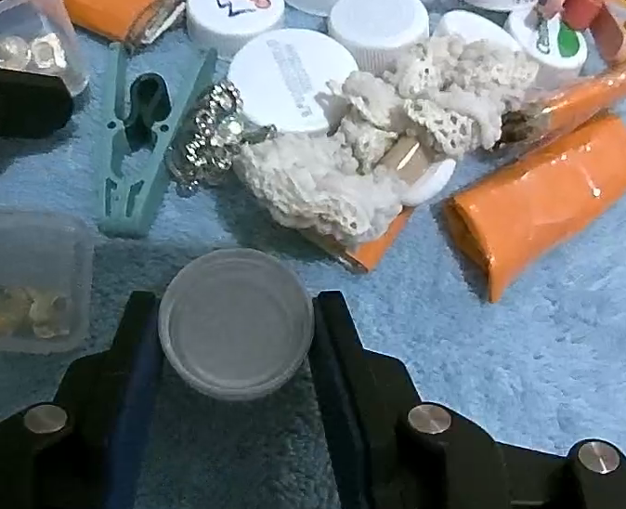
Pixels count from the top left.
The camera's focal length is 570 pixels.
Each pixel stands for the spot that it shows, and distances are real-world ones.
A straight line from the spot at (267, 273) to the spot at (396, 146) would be 4 centimetres long.
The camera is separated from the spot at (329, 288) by 15 centimetres.
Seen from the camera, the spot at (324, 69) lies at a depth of 16 centimetres.
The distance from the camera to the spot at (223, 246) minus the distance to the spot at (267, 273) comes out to 3 centimetres.
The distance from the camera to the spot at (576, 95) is 15 centimetres.
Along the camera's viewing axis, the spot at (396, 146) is 14 centimetres out.
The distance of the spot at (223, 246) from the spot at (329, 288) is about 3 centimetres.
